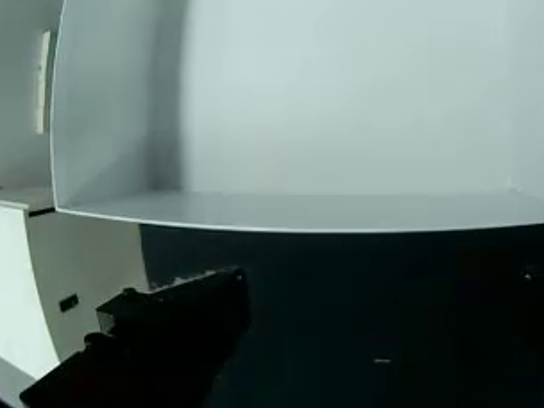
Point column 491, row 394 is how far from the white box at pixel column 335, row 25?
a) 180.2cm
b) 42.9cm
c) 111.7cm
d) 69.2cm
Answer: b)
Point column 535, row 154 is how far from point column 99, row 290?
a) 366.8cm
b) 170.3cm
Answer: b)
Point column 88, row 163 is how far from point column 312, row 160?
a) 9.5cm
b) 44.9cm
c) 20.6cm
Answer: c)
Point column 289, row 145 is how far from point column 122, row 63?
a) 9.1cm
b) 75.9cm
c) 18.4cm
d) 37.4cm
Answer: c)
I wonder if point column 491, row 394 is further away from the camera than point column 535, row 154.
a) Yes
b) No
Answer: a)
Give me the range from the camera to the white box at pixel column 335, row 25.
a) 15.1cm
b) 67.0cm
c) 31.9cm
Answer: c)
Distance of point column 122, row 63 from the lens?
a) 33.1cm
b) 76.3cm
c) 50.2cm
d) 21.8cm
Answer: a)
